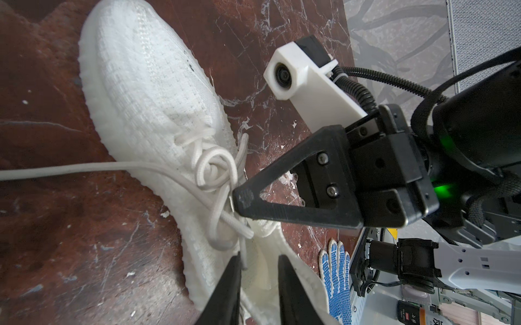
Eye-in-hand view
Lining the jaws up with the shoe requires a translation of sixty millimetres to the left and sixty-one millimetres up.
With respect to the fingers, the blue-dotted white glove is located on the right.
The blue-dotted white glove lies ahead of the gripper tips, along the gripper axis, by one hundred sixty-two millimetres.
